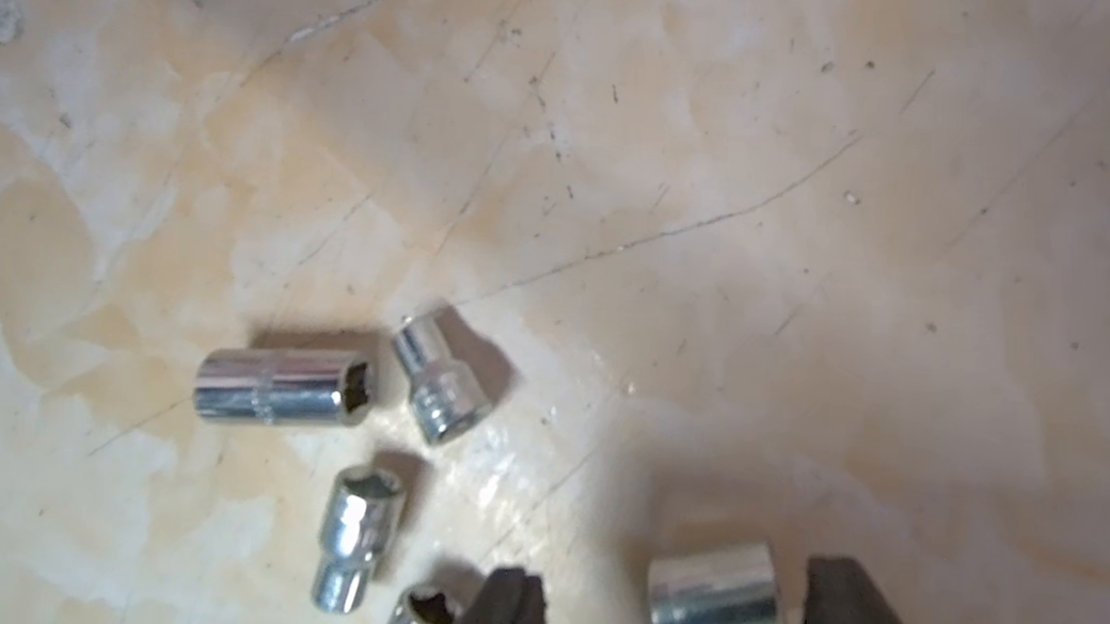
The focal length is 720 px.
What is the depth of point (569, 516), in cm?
12.0
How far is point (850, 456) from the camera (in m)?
0.116
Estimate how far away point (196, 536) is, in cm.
12.8
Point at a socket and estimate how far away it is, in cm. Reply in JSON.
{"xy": [715, 597], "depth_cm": 10.8}
